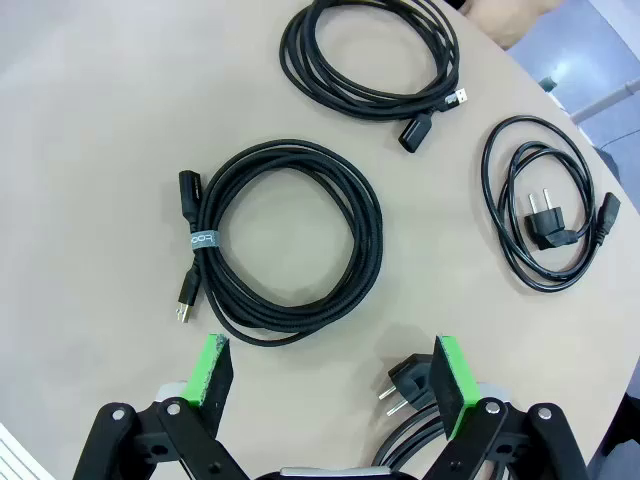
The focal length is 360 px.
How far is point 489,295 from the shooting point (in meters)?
0.278

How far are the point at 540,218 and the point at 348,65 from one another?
0.210 meters

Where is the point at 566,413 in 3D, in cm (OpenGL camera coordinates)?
(25.2, -17.2, -28.4)

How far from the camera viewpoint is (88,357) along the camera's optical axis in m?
0.219

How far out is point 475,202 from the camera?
285 millimetres

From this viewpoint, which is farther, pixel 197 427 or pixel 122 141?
pixel 122 141

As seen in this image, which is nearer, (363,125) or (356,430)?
(356,430)

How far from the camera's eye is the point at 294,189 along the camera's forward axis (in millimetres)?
260

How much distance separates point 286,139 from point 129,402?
225mm

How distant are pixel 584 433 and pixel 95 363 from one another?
1.579 feet

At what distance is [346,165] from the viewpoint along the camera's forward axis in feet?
0.839

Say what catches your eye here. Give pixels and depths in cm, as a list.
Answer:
- thick braided black coil (368, 234): 25.3 cm
- round two-pin plug (545, 228): 26.8 cm

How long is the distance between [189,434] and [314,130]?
0.770ft

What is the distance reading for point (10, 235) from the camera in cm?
21.5

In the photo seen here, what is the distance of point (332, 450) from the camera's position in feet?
0.795

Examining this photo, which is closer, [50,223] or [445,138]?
[50,223]

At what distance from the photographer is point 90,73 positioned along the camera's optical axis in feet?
0.790

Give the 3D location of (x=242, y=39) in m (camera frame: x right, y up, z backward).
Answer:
(-0.068, 0.176, -0.267)
